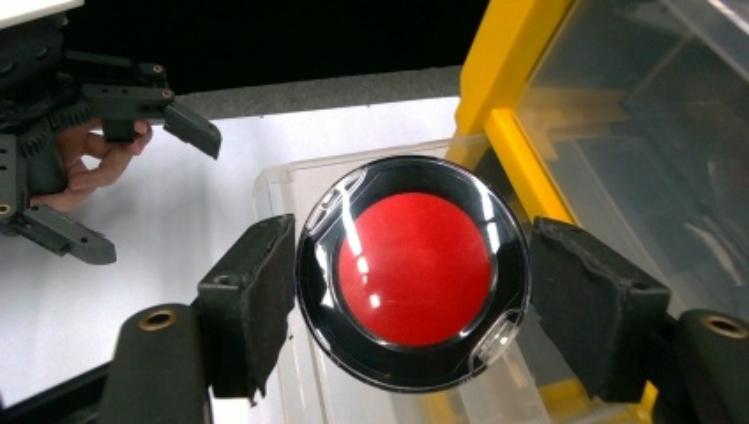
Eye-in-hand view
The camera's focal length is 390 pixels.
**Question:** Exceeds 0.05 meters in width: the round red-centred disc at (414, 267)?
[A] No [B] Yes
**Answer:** A

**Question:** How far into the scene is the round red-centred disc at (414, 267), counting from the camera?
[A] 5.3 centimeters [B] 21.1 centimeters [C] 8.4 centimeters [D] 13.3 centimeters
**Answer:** C

